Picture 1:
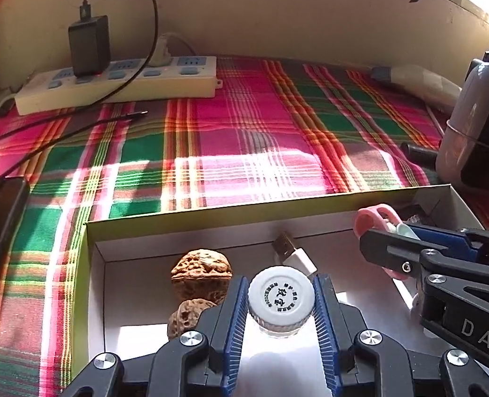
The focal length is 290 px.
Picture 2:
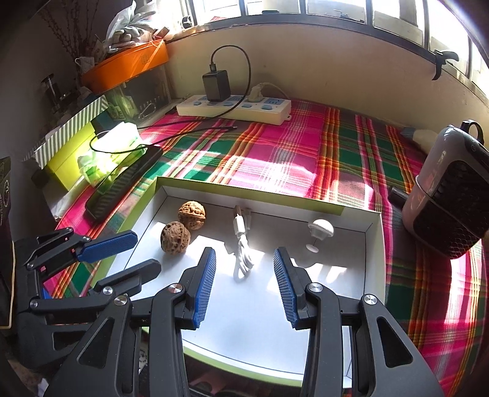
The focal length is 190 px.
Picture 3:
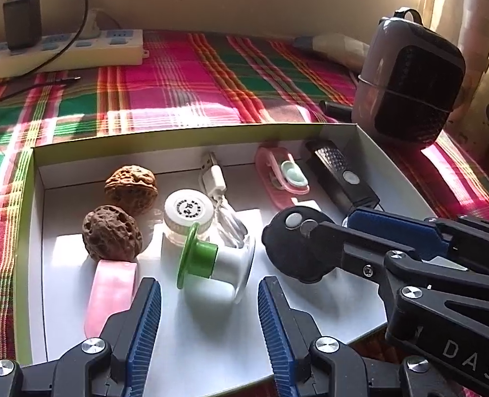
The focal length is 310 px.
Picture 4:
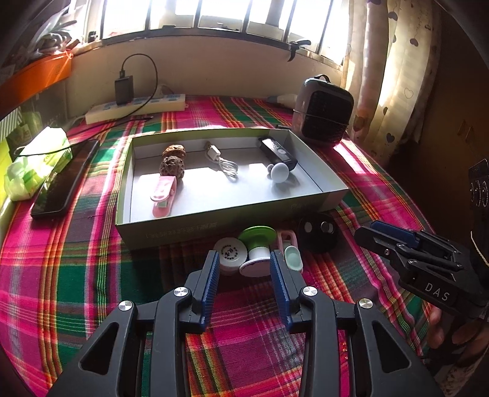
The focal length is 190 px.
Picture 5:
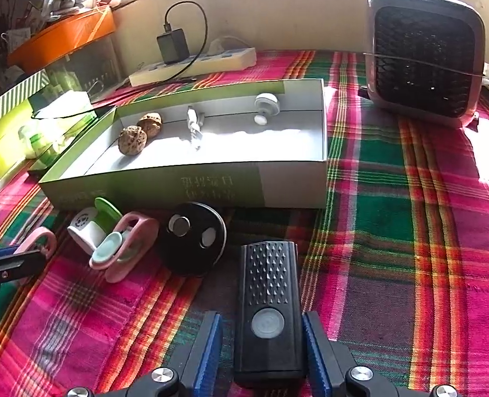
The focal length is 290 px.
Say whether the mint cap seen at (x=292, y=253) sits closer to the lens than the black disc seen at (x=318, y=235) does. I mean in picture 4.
yes
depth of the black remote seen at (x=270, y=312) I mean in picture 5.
0.105m
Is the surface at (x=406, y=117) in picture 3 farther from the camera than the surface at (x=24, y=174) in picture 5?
no
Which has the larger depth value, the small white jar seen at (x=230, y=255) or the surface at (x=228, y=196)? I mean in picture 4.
the surface at (x=228, y=196)
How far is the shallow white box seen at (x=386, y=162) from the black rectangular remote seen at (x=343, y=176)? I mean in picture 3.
0.045m
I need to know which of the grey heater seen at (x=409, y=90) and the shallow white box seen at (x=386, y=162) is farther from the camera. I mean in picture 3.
the grey heater
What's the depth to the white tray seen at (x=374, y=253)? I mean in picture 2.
0.134m
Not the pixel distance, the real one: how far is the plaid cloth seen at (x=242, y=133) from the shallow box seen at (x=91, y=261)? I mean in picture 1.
0.172m
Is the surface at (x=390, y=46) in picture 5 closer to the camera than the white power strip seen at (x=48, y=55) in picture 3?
yes
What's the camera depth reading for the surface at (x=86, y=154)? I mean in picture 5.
0.281m
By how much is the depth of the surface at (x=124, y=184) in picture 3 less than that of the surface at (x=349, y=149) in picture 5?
0.063m
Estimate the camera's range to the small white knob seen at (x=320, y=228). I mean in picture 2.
0.151m
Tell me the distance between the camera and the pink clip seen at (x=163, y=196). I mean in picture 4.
0.157m
